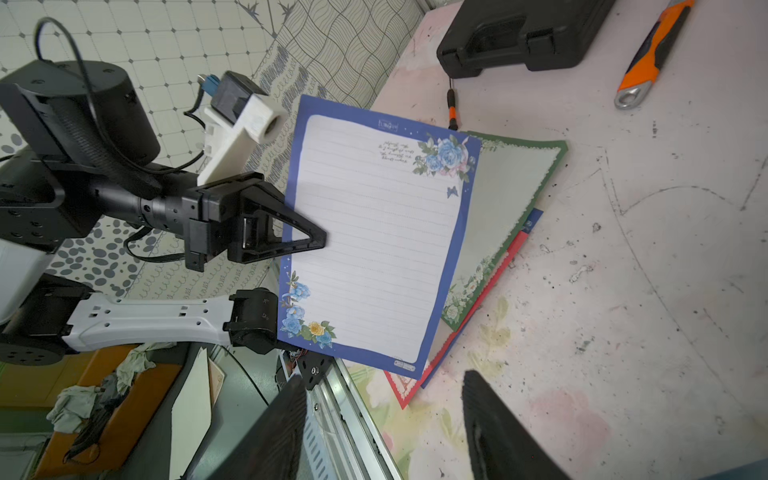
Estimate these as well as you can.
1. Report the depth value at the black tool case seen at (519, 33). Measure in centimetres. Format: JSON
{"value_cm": 36.1}
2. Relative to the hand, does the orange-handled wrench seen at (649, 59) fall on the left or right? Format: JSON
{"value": "right"}
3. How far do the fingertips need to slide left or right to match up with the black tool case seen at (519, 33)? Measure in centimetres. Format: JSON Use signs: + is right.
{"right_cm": 18.4}
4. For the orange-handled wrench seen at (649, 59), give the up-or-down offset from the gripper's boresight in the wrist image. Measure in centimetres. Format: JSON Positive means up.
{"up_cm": 11.6}
